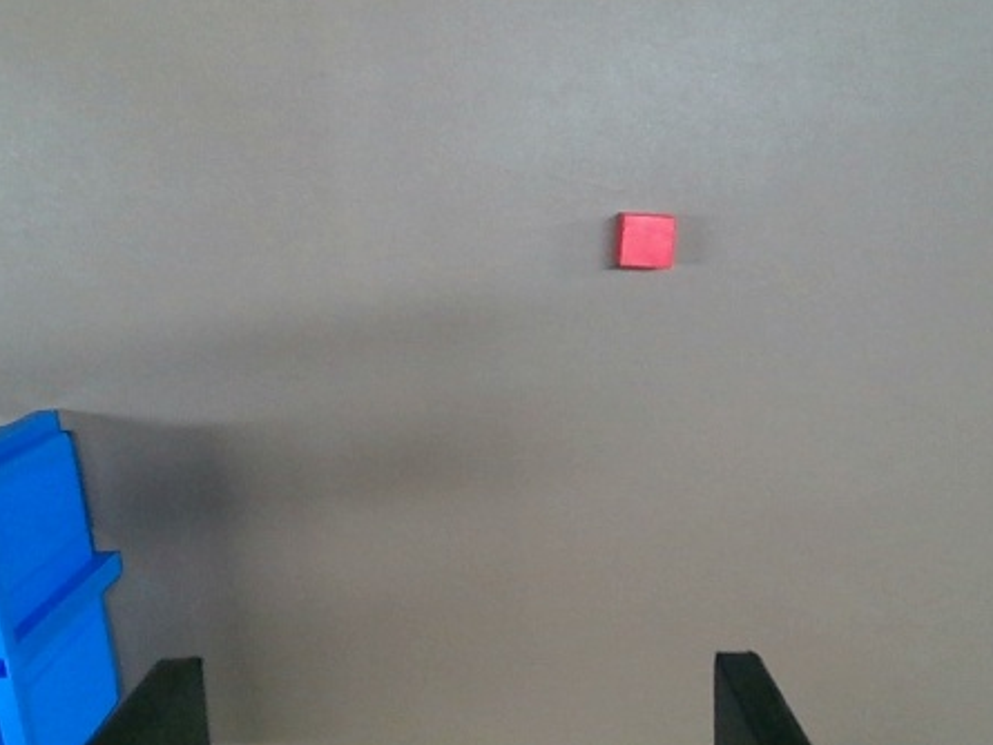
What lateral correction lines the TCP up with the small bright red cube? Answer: Right 9.9 centimeters.
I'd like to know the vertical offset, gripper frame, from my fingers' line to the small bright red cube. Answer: Up 9.2 centimeters.
